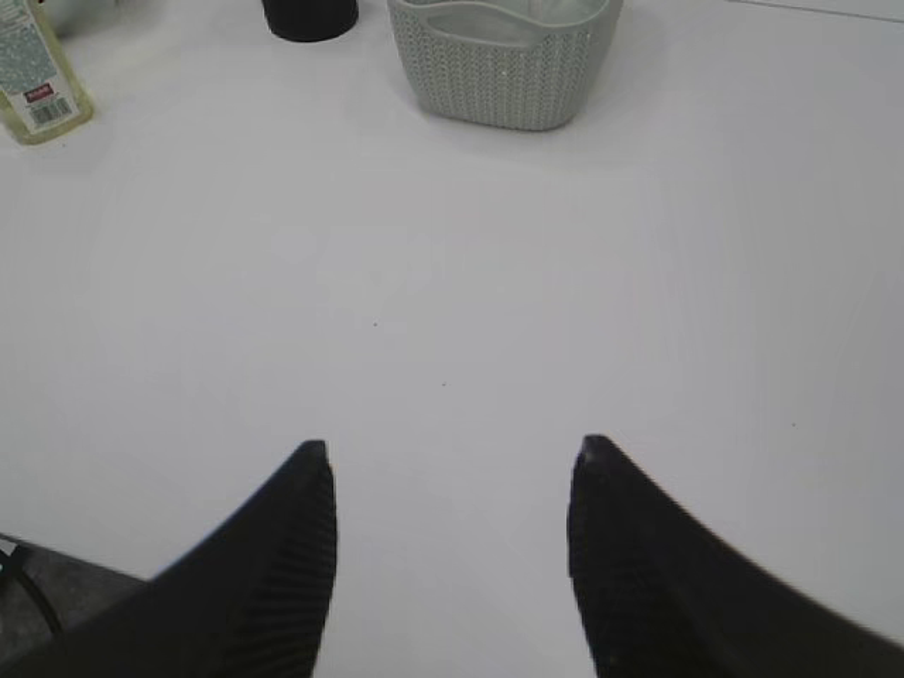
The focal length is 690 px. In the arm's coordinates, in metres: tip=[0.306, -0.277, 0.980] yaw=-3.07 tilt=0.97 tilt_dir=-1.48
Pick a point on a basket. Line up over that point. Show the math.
Basket: at (503, 62)
Spot straight below the gripper: (451, 627)
Gap right in the picture: about 0.038 m
Gap up in the picture: about 0.332 m
Picture right, in the arm's axes = (cos(yaw), sin(yaw)) = (cos(-3.07), sin(-3.07)) = (-0.997, -0.072)
Picture up, in the arm's axes = (-sin(yaw), cos(yaw)) = (0.072, -0.997)
Move = gap right * picture right + gap up * picture up = 0.038 * (-0.997, -0.072) + 0.332 * (0.072, -0.997) = (-0.014, -0.334) m
Target = tip + move = (0.306, -0.277) + (-0.014, -0.334) = (0.292, -0.611) m
Length of the move = sqrt((-0.014)^2 + (-0.334)^2) = 0.334 m
Lined up before moving (within 0.02 m)? 0.334 >= 0.02, so no
